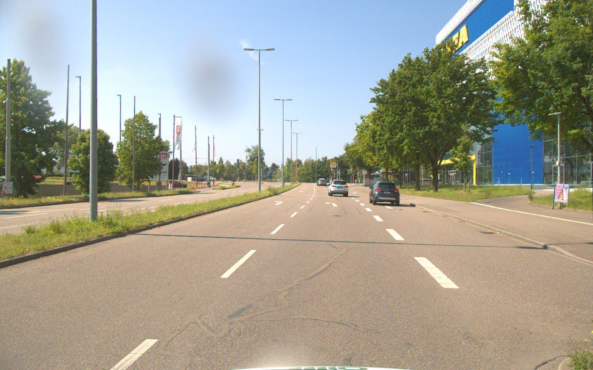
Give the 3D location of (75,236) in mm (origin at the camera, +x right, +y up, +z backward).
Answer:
(-4852, -1113, -10709)

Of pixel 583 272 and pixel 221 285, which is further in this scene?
pixel 583 272

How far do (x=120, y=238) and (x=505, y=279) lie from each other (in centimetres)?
851

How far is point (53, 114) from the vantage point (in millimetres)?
42064

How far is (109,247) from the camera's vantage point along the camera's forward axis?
10.4 metres

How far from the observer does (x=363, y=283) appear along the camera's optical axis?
7.58 metres

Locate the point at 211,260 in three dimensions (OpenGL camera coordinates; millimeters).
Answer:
(-1668, -1392, -9289)

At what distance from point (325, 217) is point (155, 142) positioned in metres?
51.6

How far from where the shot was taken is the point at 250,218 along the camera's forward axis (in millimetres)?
18600

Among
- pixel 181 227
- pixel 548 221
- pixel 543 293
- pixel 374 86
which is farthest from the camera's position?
pixel 374 86

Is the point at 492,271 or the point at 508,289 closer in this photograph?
the point at 508,289

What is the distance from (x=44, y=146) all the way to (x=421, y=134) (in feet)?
110

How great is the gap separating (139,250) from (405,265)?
5.31 meters

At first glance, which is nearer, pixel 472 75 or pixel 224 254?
pixel 224 254

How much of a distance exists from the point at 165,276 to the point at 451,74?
152 feet

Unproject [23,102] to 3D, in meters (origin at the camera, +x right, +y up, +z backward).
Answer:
(-20.87, 5.71, -37.51)

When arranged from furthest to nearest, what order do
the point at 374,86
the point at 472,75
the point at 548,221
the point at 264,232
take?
the point at 374,86
the point at 472,75
the point at 548,221
the point at 264,232

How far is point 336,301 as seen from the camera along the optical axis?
21.1 feet

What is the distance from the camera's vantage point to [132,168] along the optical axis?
209 feet

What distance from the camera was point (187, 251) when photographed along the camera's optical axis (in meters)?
10.3

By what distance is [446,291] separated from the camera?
7258 mm

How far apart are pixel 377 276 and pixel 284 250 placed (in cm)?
298

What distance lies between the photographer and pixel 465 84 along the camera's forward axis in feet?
161
